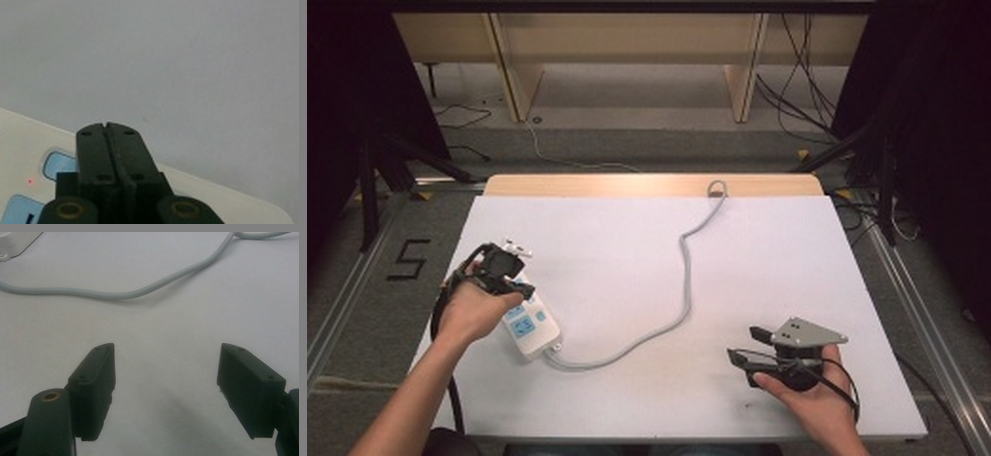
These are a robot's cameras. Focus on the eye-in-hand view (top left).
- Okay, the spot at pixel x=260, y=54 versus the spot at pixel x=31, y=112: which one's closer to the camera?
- Closer: the spot at pixel x=31, y=112
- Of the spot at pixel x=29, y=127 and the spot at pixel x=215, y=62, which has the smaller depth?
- The spot at pixel x=29, y=127 is closer to the camera.
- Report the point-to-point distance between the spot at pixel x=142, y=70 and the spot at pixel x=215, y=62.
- Roughly 3.8 centimetres.
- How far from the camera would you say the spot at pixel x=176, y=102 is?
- 18.4 centimetres, roughly.
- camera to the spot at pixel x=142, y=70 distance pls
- About 18.6 centimetres from the camera.
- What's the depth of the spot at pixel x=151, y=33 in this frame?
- I'd estimate 19.2 centimetres.
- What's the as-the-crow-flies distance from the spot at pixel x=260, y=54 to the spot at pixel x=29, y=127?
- Estimated: 12.4 centimetres.
